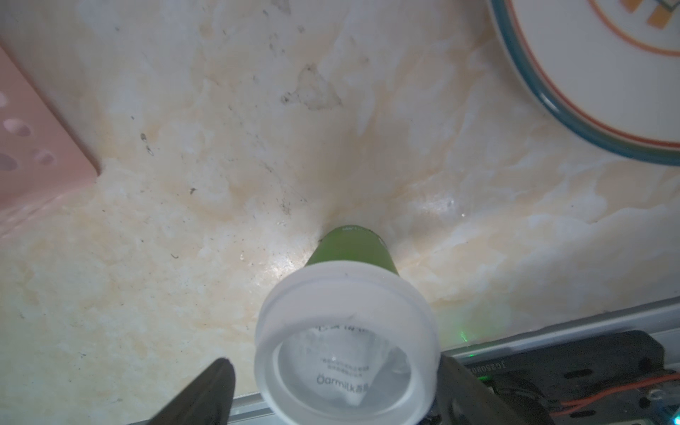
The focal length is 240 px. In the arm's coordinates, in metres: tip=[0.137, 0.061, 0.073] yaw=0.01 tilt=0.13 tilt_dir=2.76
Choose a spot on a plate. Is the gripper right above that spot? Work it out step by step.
Plate: pixel (596, 73)
Going straight down, the gripper lands at: (350, 265)
Gap right in the picture ≈ 0.094 m
Gap up in the picture ≈ 0.099 m
Picture right, in the arm's axes = (cos(yaw), sin(yaw)) = (cos(0.01), sin(0.01)) = (1.000, 0.010)
Picture up, in the arm's axes = (-sin(yaw), cos(yaw)) = (-0.010, 1.000)
Move = gap right × picture right + gap up × picture up = 0.094 × (1.000, 0.010) + 0.099 × (-0.010, 1.000) = (0.093, 0.100) m
Goal = tip + move = (0.137, 0.061) + (0.093, 0.100) = (0.230, 0.161) m
Length of the move = √(0.093² + 0.100²) = 0.137 m
Lined up (within 0.02 m)? 0.137 ≥ 0.02, so no
